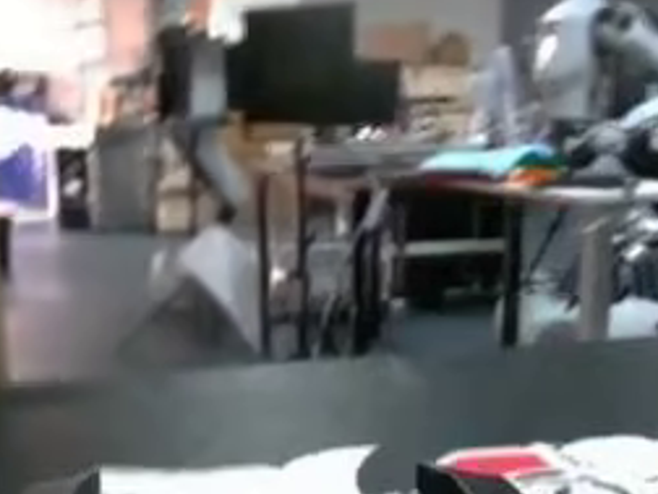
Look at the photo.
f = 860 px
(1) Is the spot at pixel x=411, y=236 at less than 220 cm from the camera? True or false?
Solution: false
